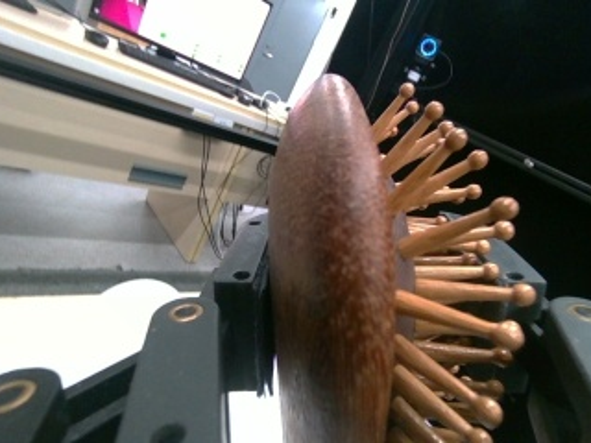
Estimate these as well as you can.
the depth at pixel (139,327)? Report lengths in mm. Somewhere near 478 millimeters.
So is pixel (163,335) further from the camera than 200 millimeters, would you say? nope
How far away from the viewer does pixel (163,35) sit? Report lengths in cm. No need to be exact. Estimated at 156 centimeters.
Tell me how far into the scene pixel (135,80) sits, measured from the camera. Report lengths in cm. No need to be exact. 123 centimeters, roughly.
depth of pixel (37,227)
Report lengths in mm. Pixel (37,227) sits about 1560 millimeters away.
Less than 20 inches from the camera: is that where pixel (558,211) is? nope
